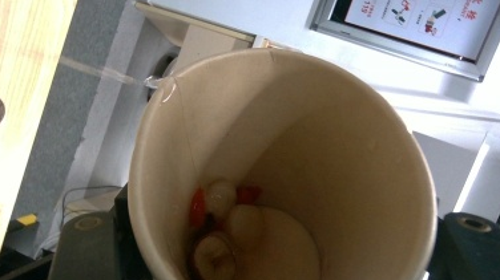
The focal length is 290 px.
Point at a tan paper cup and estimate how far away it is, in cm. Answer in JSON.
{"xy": [262, 118], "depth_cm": 12.1}
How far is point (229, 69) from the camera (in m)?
0.094
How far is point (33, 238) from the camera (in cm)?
146.3
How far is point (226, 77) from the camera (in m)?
0.096
